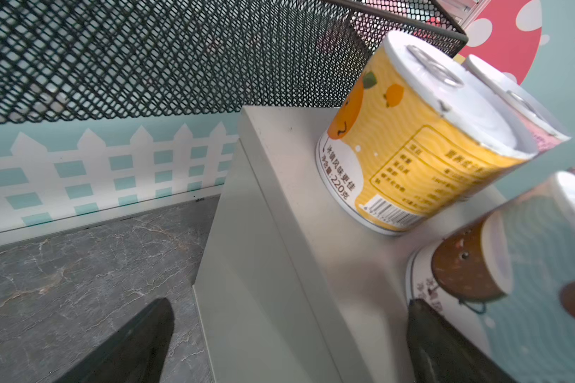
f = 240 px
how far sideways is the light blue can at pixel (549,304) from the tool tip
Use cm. It comes to 7.1 cm to the right.
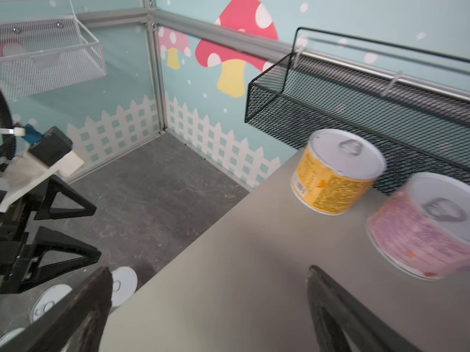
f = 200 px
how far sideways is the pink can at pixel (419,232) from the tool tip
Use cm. It comes to 18.4 cm to the right.
